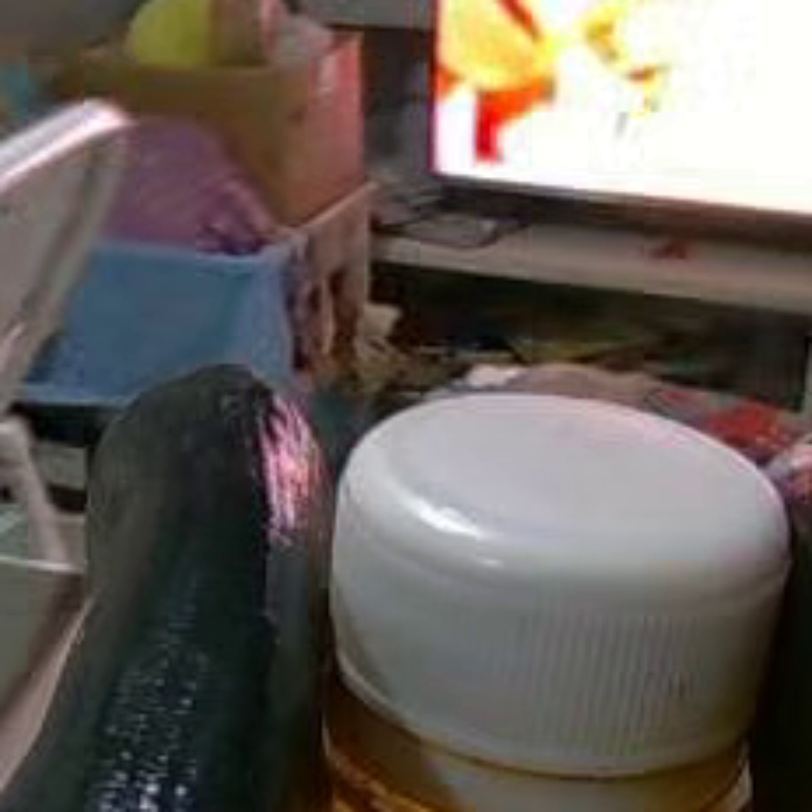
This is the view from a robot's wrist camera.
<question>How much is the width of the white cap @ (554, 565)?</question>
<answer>The breadth of the white cap @ (554, 565) is about 2.6 centimeters.</answer>
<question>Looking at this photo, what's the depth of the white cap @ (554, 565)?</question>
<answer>The white cap @ (554, 565) lies at roughly 7.7 centimeters from the camera.</answer>
